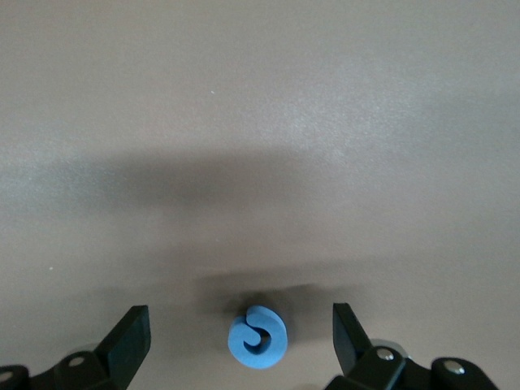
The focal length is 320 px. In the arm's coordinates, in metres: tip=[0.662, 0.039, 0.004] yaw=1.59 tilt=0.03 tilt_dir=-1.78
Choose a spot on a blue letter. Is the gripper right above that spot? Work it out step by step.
Blue letter: pixel (257, 337)
Where the gripper would land: (242, 302)
Gap right in the image ≈ 0.009 m
Gap up in the image ≈ -0.017 m
Image right, in the arm's axes = (cos(yaw), sin(yaw)) = (cos(1.59), sin(1.59)) = (-0.019, 1.000)
Image up, in the arm's axes = (-sin(yaw), cos(yaw)) = (-1.000, -0.019)
Move = gap right × image right + gap up × image up = 0.009 × (-0.019, 1.000) + (-0.017) × (-1.000, -0.019) = (0.017, 0.009) m
Target = tip + move = (0.662, 0.039) + (0.017, 0.009) = (0.679, 0.048) m
Distance to move = √(0.017² + 0.009²) = 0.019 m
Lined up (within 0.02 m)? 0.019 < 0.02, so yes
